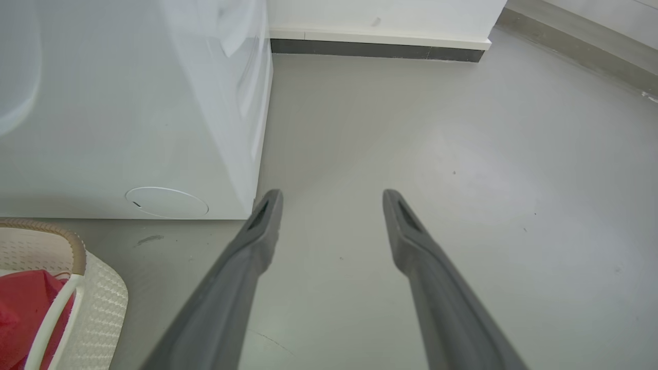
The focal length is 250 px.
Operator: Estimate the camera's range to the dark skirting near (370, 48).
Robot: 81.5 centimetres from the camera.
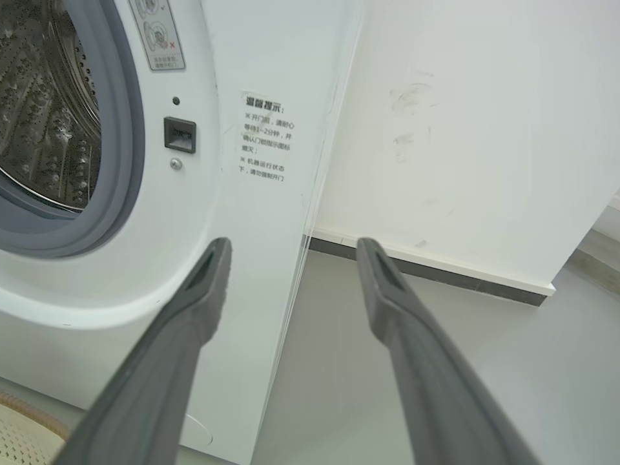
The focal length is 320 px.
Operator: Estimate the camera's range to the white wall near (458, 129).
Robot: 75.3 centimetres from the camera.
